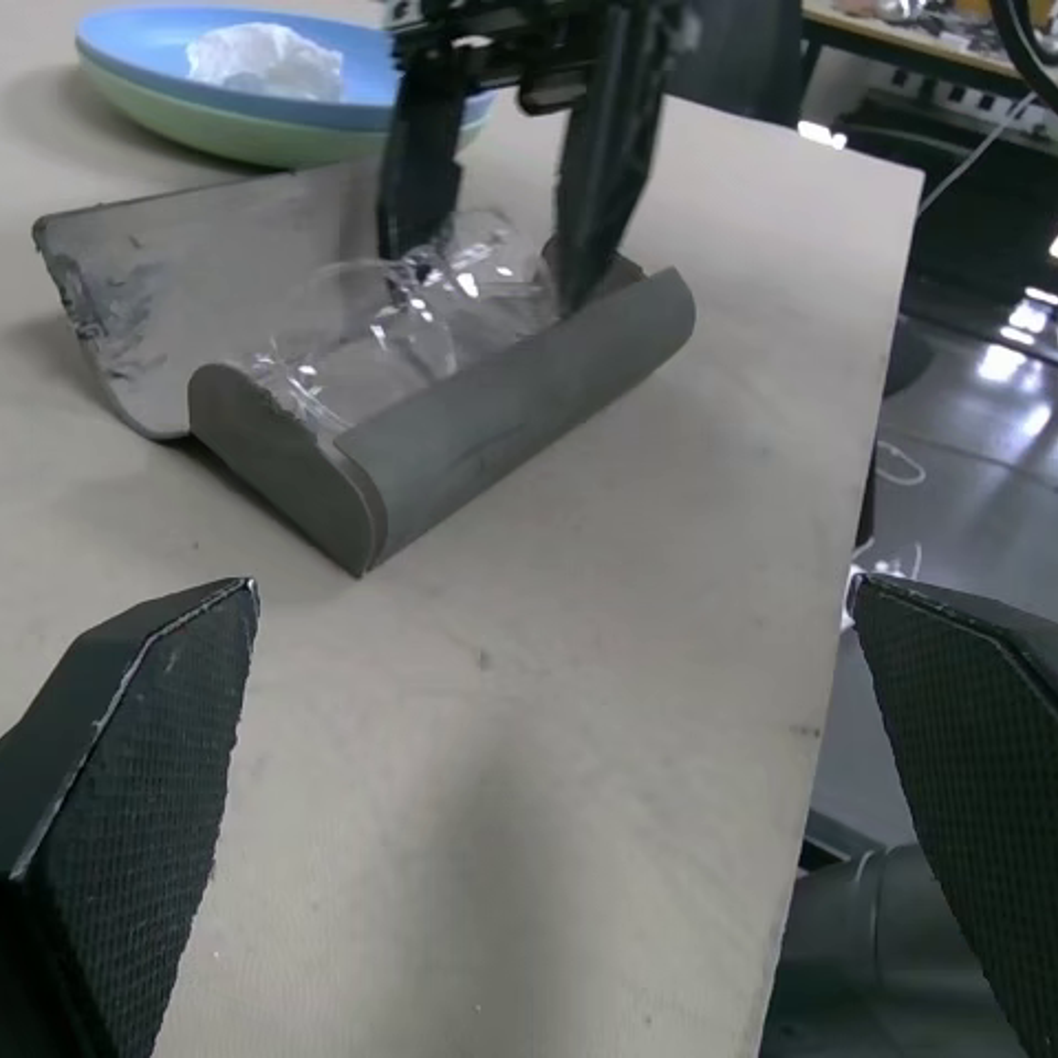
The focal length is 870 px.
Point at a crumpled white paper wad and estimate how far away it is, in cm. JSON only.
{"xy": [270, 58], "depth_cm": 33.9}
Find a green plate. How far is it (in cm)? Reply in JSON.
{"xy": [214, 137], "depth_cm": 33.3}
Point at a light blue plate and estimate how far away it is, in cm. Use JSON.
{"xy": [150, 34], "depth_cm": 38.8}
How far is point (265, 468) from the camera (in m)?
0.186
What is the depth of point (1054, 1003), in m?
0.066
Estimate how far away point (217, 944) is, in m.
0.120
